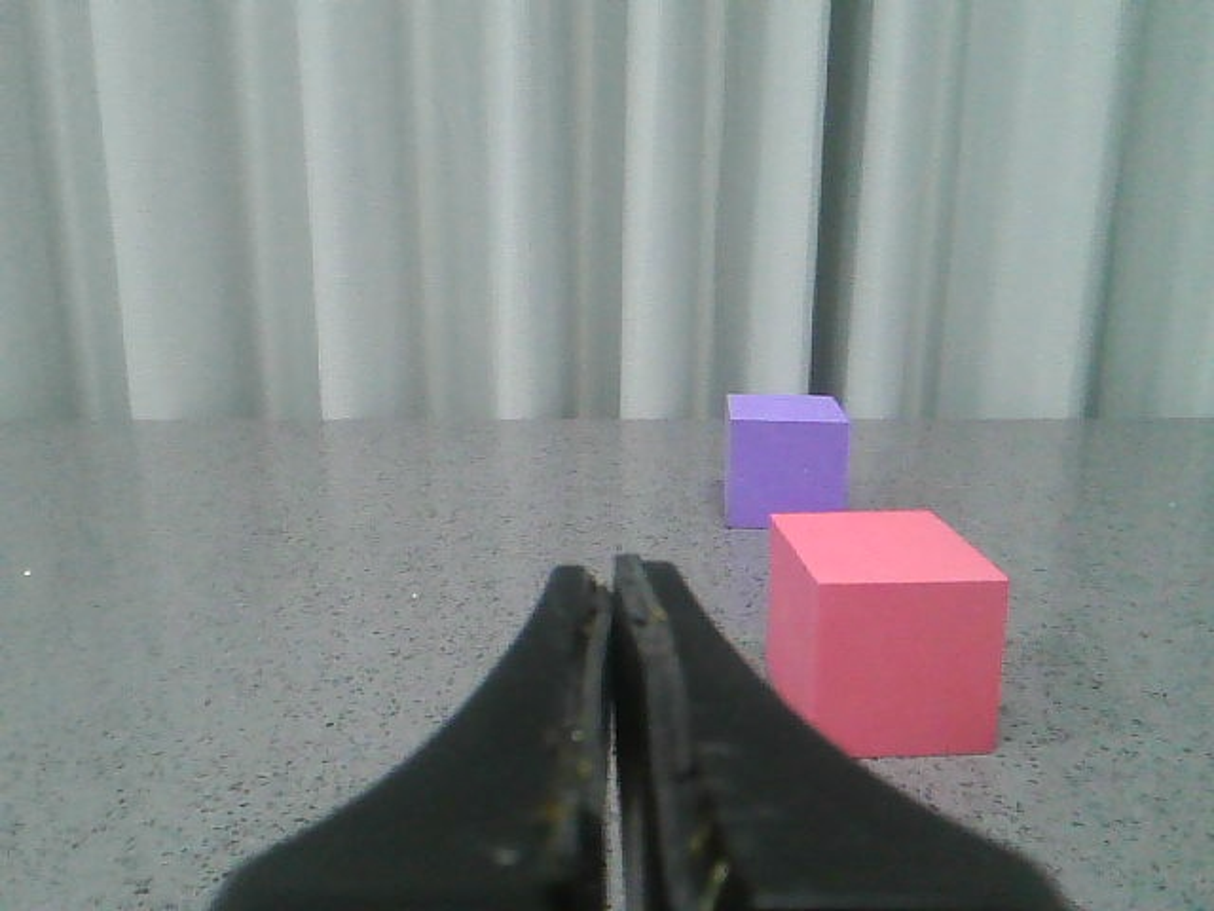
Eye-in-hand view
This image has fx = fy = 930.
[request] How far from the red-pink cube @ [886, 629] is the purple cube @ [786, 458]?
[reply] About 19.8 cm
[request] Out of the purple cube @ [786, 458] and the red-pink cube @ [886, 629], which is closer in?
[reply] The red-pink cube
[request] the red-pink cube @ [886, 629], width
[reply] About 8.2 cm
